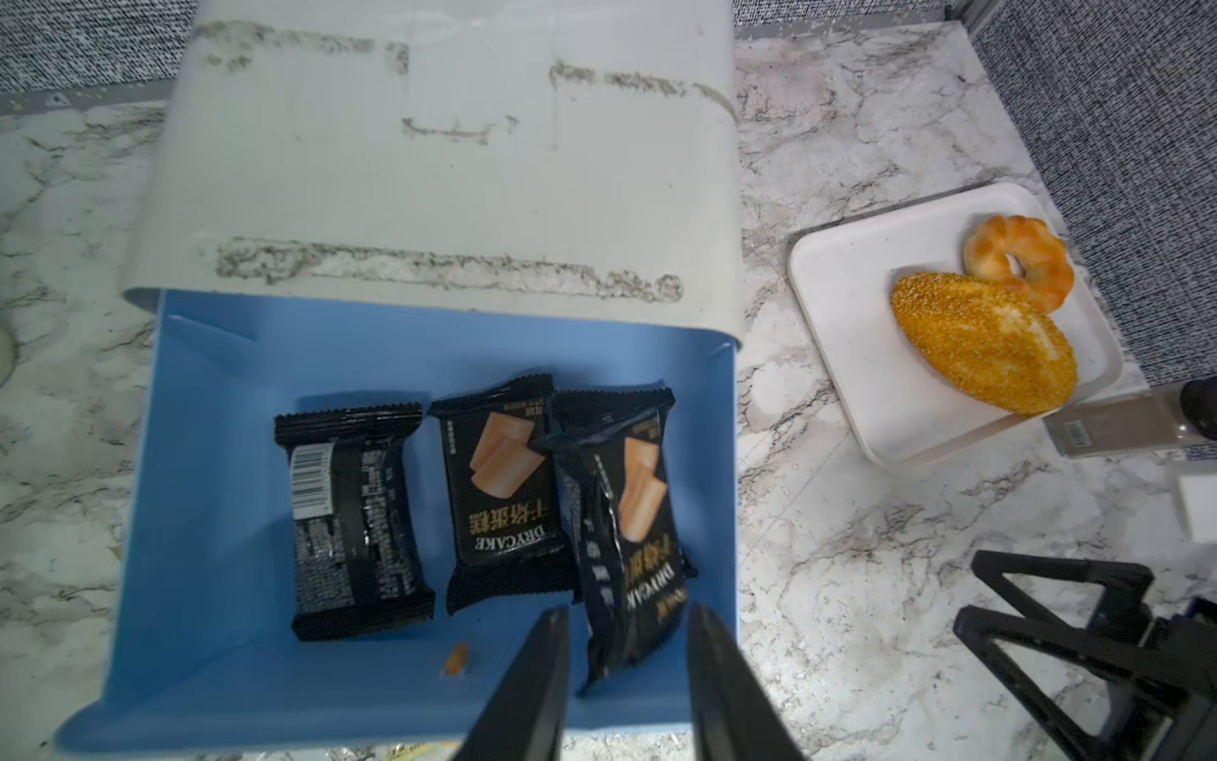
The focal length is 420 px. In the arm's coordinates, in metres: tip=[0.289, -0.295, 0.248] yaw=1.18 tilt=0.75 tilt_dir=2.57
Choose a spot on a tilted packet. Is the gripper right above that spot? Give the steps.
Tilted packet: at (595, 527)
Spot straight below the gripper: (599, 592)
Offset right in the picture ≈ -0.001 m
Offset up in the picture ≈ 0.019 m
Picture right, in the arm's axes = (cos(yaw), sin(yaw)) = (cos(1.18), sin(1.18)) = (0.381, 0.925)
Picture up, in the arm's axes = (-sin(yaw), cos(yaw)) = (-0.925, 0.381)
Move = offset right × picture right + offset up × picture up = -0.001 × (0.381, 0.925) + 0.019 × (-0.925, 0.381) = (-0.018, 0.006) m
New position = tip + move = (0.289, -0.295) + (-0.018, 0.006) = (0.271, -0.289) m
Length of the move = √((-0.018)² + 0.006²) = 0.019 m
Lined up (within 0.02 m)? 0.019 < 0.02, so yes
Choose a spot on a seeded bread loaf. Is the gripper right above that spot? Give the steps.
Seeded bread loaf: at (982, 349)
Spot straight below the gripper: (599, 592)
Offset right in the picture ≈ 0.330 m
Offset up in the picture ≈ 0.144 m
Picture right, in the arm's axes = (cos(yaw), sin(yaw)) = (cos(1.18), sin(1.18)) = (0.381, 0.925)
Picture up, in the arm's axes = (-sin(yaw), cos(yaw)) = (-0.925, 0.381)
Move = offset right × picture right + offset up × picture up = 0.330 × (0.381, 0.925) + 0.144 × (-0.925, 0.381) = (-0.007, 0.360) m
New position = tip + move = (0.289, -0.295) + (-0.007, 0.360) = (0.282, 0.065) m
Length of the move = √((-0.007)² + 0.360²) = 0.360 m
Lined up (within 0.02 m)? 0.360 ≥ 0.02, so no
